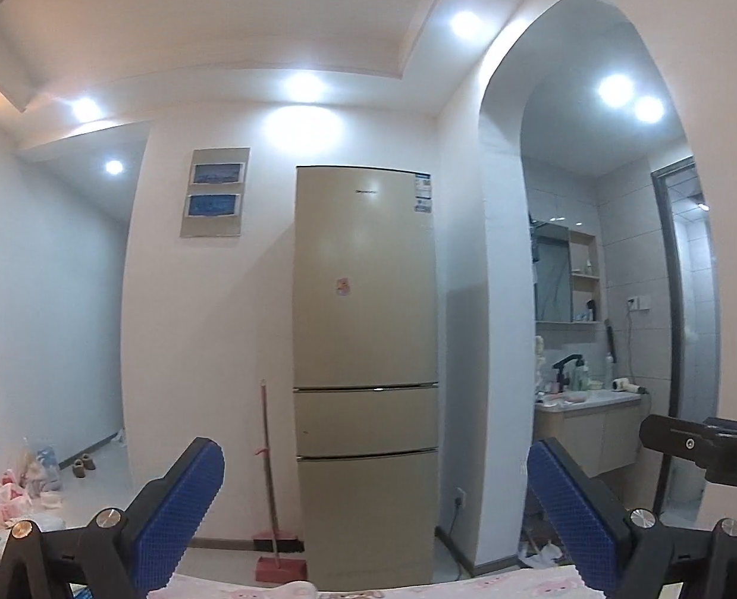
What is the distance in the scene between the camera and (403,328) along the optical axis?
127.5 cm

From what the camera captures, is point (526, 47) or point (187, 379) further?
point (187, 379)

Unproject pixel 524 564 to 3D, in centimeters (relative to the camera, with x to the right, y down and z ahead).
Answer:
(74.7, 124.6, 129.0)

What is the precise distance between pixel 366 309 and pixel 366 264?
6.17 inches

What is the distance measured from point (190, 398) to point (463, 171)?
1702 millimetres

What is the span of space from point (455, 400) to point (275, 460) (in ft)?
2.959

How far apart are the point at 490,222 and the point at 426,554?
4.582ft

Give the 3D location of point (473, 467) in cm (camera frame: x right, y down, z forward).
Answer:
(46.3, 73.3, 144.6)

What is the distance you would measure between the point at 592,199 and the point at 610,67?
3.831ft

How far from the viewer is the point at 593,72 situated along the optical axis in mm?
1230

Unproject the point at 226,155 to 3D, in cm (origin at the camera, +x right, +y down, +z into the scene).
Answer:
(-74.5, -77.4, 173.4)

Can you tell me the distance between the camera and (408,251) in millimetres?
1314

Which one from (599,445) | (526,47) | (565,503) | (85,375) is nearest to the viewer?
(565,503)

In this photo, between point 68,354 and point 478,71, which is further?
point 68,354

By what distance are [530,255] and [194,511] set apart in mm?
1614

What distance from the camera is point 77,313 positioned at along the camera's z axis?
8.202 feet

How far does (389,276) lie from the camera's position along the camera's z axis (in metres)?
1.290

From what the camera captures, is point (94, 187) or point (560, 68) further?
point (94, 187)

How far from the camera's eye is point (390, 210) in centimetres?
132.1

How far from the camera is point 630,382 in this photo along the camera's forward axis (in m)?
1.796

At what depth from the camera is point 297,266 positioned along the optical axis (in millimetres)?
1237

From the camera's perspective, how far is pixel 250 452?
1.552 m

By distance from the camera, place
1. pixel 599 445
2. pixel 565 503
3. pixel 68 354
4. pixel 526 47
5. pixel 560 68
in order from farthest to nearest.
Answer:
pixel 68 354 > pixel 599 445 > pixel 560 68 > pixel 526 47 > pixel 565 503
